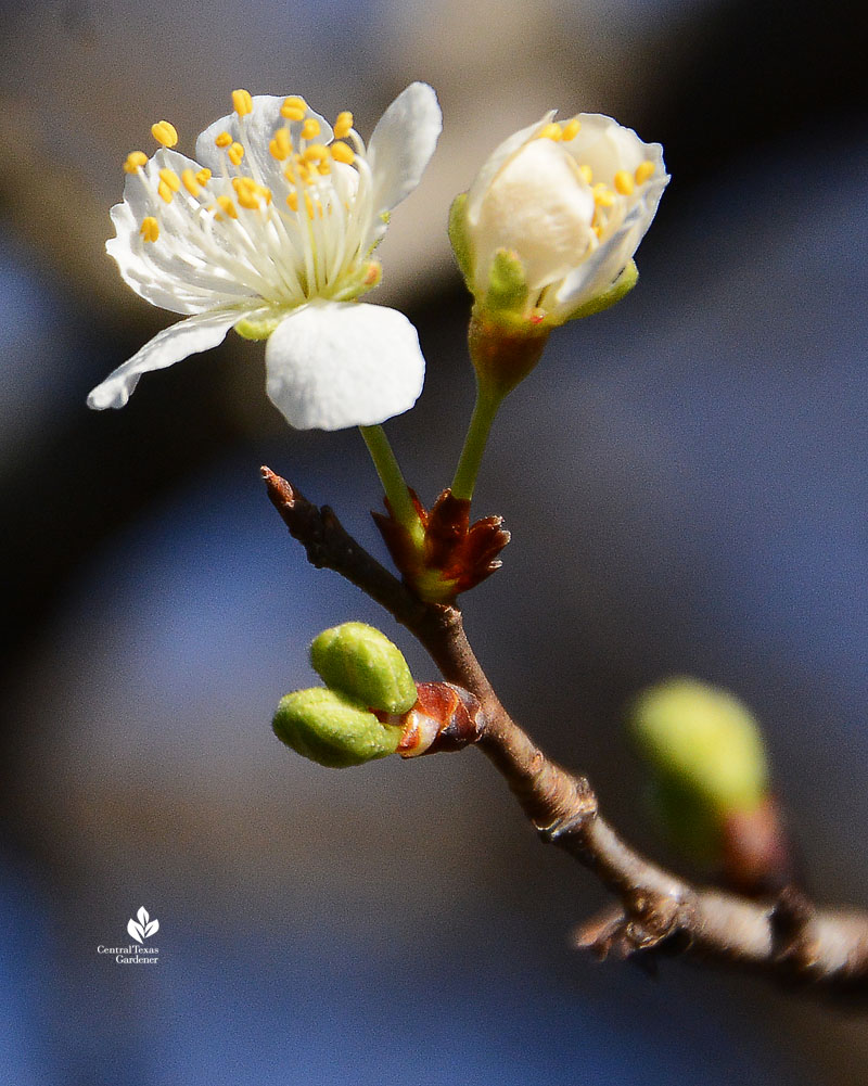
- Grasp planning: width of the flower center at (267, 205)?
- 1.1 cm
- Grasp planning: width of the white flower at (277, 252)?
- 1.5 cm
